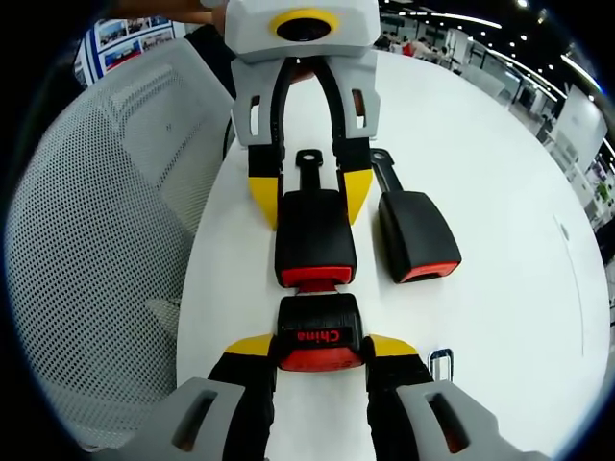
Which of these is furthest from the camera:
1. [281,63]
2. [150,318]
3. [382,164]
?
[382,164]

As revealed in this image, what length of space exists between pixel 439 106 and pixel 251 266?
52.6cm

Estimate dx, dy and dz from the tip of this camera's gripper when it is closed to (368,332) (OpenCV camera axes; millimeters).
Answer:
(35, 5, 3)

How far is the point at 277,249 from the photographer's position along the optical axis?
0.130 m

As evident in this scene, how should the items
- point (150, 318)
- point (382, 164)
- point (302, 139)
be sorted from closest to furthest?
point (150, 318)
point (382, 164)
point (302, 139)

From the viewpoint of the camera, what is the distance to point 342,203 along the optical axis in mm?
156

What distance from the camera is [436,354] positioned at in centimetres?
10.1

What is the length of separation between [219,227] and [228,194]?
0.131ft

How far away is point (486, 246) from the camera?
160mm

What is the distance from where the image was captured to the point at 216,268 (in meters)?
0.154

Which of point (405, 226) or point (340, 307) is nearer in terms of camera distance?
point (340, 307)

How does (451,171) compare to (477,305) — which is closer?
(477,305)

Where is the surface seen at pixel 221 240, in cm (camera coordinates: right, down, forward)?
(-8.0, 0.2, 16.6)

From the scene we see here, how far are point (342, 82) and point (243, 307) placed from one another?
0.173 metres

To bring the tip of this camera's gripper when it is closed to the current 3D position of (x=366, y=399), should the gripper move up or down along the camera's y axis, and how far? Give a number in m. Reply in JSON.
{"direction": "down", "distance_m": 0.049}

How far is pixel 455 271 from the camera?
5.87 inches

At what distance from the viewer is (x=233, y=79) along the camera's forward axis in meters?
0.096

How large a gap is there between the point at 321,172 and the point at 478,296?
19.9 cm

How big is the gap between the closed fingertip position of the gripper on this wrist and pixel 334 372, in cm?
3.2

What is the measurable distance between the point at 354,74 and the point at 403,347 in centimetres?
16.5

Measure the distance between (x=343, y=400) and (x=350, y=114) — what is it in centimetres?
19.4

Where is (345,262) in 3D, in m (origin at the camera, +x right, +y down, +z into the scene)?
(0.020, 0.015, 0.124)

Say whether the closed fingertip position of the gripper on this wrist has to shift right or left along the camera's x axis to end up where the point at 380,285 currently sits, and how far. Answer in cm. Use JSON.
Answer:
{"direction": "right", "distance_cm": 4.6}

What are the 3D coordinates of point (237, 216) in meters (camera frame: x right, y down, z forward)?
(-0.070, -0.020, 0.179)

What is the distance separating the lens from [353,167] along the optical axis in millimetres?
139

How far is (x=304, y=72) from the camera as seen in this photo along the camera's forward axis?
120mm

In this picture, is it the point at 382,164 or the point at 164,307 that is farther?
the point at 382,164
